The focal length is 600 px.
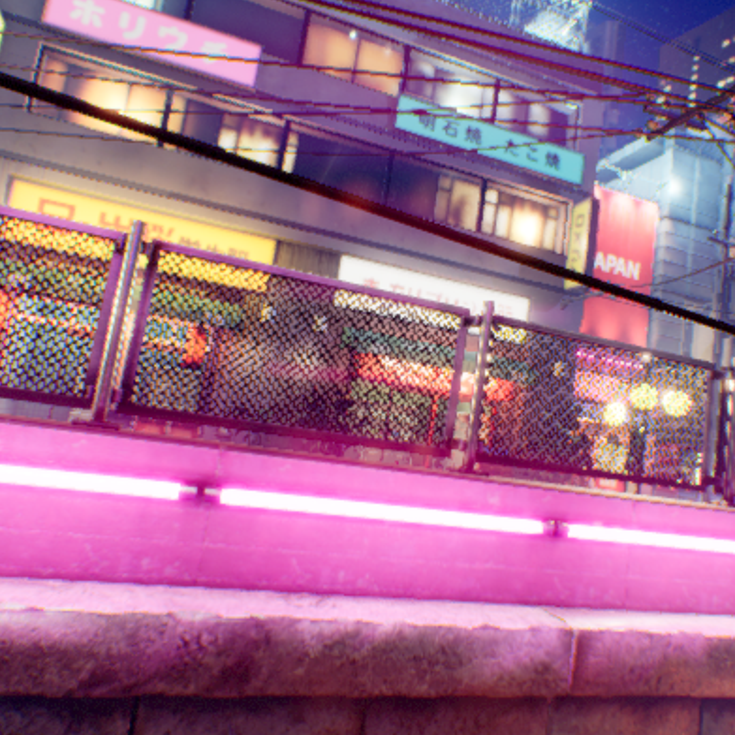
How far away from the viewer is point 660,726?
13.1 ft

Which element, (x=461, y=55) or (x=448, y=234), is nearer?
(x=448, y=234)

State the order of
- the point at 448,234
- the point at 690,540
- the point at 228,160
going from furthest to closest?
the point at 690,540 → the point at 448,234 → the point at 228,160

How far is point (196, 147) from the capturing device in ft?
6.14

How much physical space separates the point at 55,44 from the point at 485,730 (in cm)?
1531

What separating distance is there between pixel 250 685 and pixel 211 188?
1274 centimetres

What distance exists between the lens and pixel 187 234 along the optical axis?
14.0 metres

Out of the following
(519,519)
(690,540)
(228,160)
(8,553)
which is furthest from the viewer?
(690,540)

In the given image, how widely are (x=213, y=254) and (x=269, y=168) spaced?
234 cm

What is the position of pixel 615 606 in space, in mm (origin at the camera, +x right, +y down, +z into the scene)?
(1810, 1724, 4355)

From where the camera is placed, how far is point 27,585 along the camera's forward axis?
310 cm

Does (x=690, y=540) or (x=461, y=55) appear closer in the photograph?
(x=690, y=540)

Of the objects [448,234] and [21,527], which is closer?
[448,234]

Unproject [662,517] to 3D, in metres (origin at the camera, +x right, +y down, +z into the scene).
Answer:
(2.25, 1.13, 4.51)

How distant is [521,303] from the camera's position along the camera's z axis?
16.4 m

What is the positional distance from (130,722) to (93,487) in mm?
1168

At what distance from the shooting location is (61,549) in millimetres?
3369

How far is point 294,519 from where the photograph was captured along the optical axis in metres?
3.73

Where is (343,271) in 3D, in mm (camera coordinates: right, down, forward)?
(-580, -2425, 14978)

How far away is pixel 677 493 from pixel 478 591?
1725cm

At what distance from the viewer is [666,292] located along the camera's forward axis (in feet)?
63.6

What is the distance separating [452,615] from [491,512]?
81 centimetres

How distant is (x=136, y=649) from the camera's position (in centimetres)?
297
